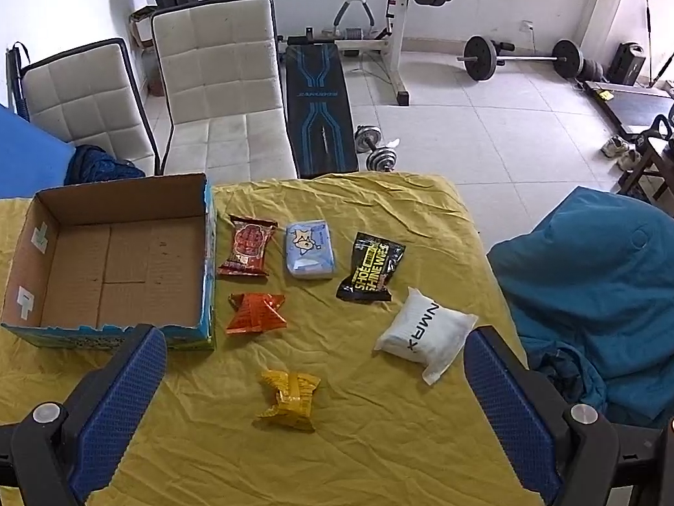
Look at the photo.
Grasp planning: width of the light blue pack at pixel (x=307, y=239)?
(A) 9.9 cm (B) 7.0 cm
(B) 7.0 cm
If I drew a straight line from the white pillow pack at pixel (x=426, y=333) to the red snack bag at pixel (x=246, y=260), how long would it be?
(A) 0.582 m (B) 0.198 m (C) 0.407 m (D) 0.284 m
(D) 0.284 m
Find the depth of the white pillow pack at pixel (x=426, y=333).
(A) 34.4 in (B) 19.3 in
(B) 19.3 in
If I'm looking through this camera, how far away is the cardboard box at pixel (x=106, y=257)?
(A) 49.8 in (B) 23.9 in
(B) 23.9 in
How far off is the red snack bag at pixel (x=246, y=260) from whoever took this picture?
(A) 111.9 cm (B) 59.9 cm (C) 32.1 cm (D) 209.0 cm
(B) 59.9 cm
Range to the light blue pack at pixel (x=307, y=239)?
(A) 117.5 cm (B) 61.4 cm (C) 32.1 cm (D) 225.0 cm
(B) 61.4 cm
